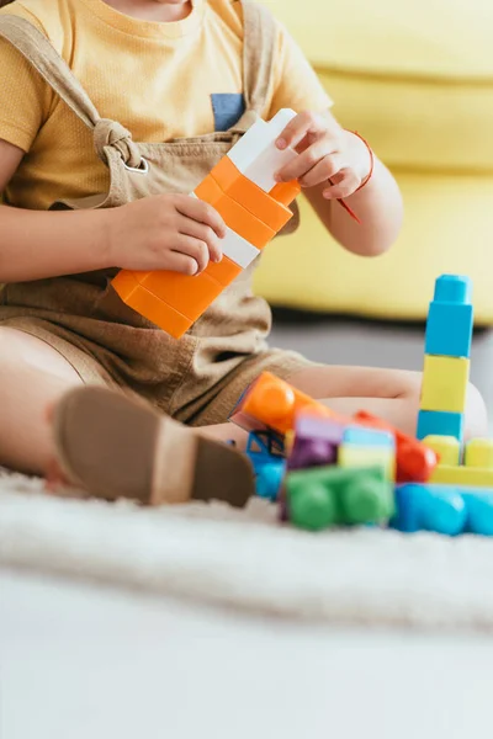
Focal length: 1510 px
1. How far apart are the brown sandal @ (x=142, y=453) and the surface at (x=211, y=579) in real space, point to point in inches? A rough figure will do.
approx. 4 in
2. How far do you reckon the green building block @ (x=338, y=496) is from the orange building block @ (x=275, y=405) in inches? A rough figure will do.
approx. 4 in
3. I'd like the distance from the camera to the red string bracelet @ (x=365, y=179). Use inches. A rough figure will do.
approx. 49 in
4. From this vantage point, how far off is the brown sandal @ (x=142, y=453) in inches? A rough figure will do.
approx. 36 in
5. What's the as-the-crow-flies distance from the surface at (x=443, y=235) to the red string bracelet @ (x=365, y=179) in inches? A rough figure will do.
approx. 14 in
6. Can you tell how far the orange building block @ (x=275, y=405) is from the camera in inches? A rough figure will do.
approx. 39 in
7. So how far away from us is the green building block @ (x=338, y=496) in this picture in inches? A rough figure will do.
approx. 36 in
